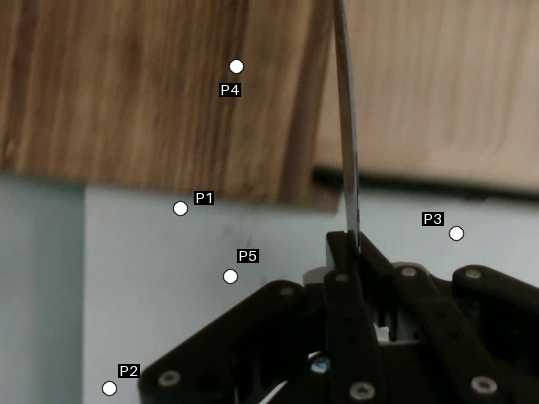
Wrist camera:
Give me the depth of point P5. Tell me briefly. Close to 45.6 cm.
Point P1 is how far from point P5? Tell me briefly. About 7.9 cm.
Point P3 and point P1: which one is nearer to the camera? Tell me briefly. Point P3.
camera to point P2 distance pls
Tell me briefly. I'd estimate 48.0 cm.
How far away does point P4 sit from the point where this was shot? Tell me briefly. Somewhere near 43.2 cm.
